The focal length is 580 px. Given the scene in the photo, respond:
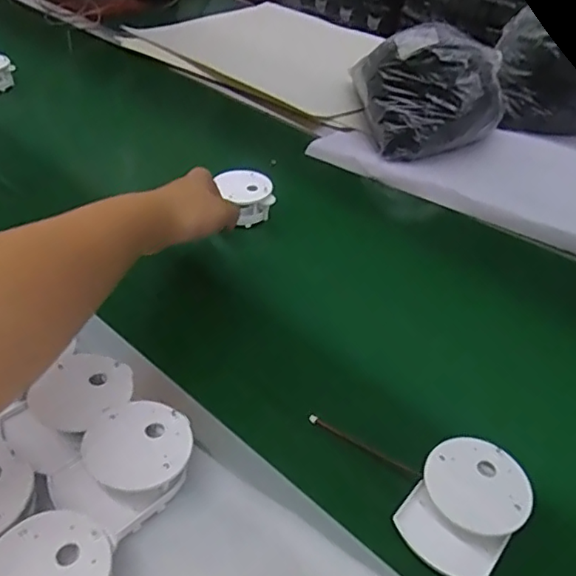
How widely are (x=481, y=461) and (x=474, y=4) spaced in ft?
6.69

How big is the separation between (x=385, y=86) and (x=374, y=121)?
0.04 metres

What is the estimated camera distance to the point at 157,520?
351mm

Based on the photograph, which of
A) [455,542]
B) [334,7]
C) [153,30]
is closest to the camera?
[455,542]

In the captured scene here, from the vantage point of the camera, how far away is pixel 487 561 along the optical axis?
13.42 inches

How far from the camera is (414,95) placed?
70.9 cm

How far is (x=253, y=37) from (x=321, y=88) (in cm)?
18.0

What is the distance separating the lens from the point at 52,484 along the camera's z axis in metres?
0.35

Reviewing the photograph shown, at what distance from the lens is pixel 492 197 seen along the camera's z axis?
72.2cm

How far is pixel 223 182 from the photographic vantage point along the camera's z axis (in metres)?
0.61

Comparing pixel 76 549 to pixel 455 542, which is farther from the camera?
pixel 455 542

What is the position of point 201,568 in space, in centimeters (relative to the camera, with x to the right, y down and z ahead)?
(-4.9, 15.8, 32.9)

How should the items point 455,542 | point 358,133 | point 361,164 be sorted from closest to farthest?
point 455,542 < point 361,164 < point 358,133

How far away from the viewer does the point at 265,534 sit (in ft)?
1.11

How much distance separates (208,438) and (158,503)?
0.06m

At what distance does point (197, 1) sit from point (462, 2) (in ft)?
3.75

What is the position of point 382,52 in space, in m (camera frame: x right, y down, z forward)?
(0.124, -0.308, 0.755)

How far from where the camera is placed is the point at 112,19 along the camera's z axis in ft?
3.62

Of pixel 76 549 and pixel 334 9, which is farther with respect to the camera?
pixel 334 9

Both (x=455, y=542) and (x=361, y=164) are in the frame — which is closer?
(x=455, y=542)

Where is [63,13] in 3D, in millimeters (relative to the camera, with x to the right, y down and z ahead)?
(-418, -512, 1081)

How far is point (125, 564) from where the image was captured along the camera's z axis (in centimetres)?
33.2

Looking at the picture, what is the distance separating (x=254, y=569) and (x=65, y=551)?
0.10 meters
